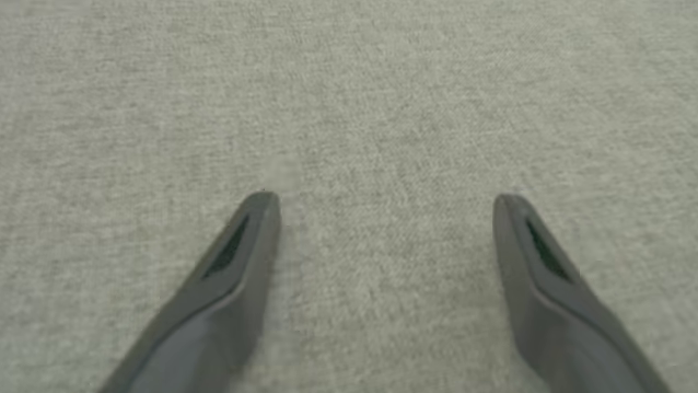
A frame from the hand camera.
Compute the depth of point <208, 301> in camera coordinates. Roughly is fine. -> 78 millimeters.
Can you tell how far point <583, 351> is from the camera? Roughly is fine. -> 72 millimeters.
Which is the far one, point <84, 172> or point <493, 106>? -> Point <493, 106>.
closer to camera: point <542, 195> or point <665, 354>? -> Point <665, 354>.
Point <388, 187> — depth? Roughly is fine. -> 115 millimeters.
distance from point <208, 301> to point <388, 187>? Roughly is fine. -> 50 millimeters.
